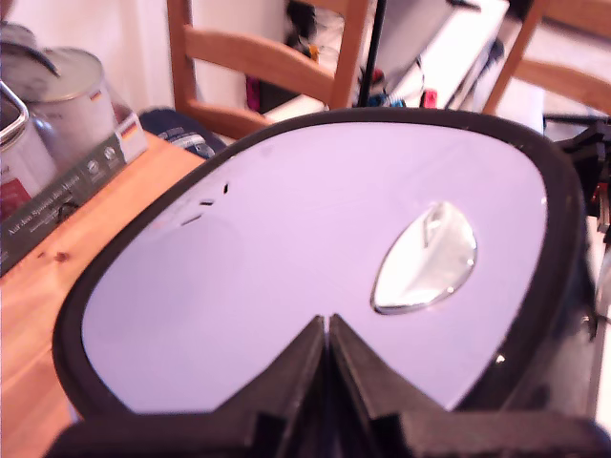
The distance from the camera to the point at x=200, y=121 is 0.881 metres.
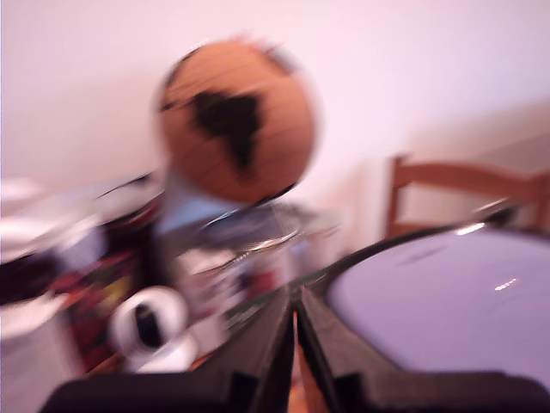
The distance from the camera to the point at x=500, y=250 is 0.382 metres.
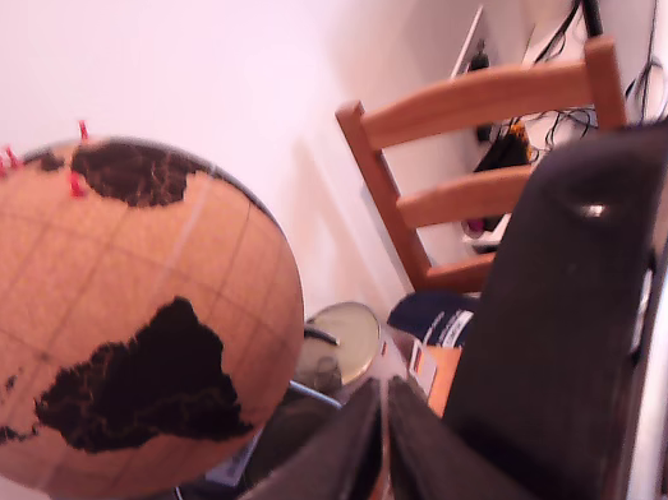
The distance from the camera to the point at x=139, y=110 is 0.610 metres.
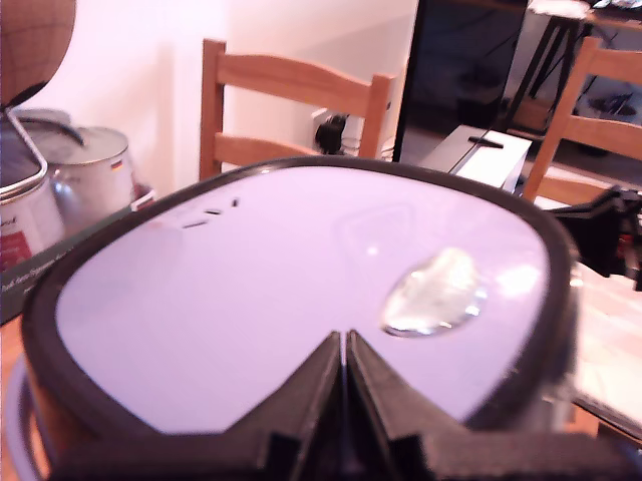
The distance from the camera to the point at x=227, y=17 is 0.905 metres.
